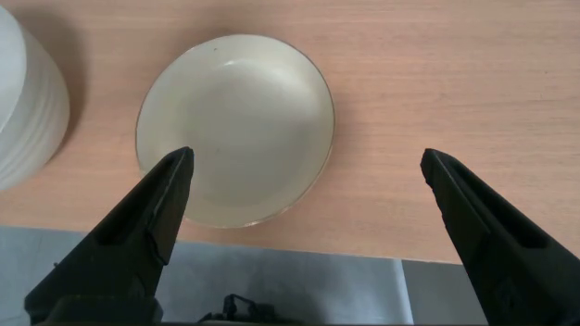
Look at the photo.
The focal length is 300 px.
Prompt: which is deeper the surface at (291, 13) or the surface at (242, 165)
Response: surface at (291, 13)

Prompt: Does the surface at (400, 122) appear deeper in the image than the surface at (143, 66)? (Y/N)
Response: N

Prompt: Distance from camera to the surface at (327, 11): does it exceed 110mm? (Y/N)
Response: Y

